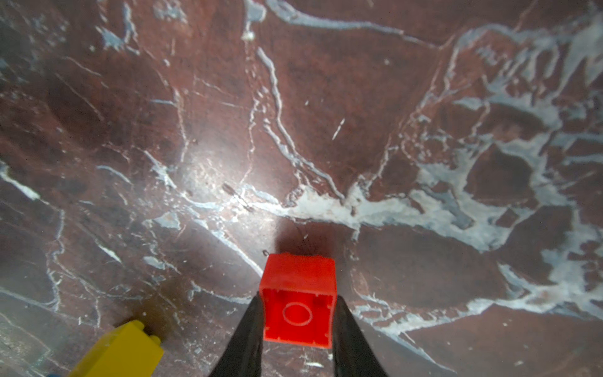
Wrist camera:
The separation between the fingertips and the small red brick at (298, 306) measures 0.1 inches.
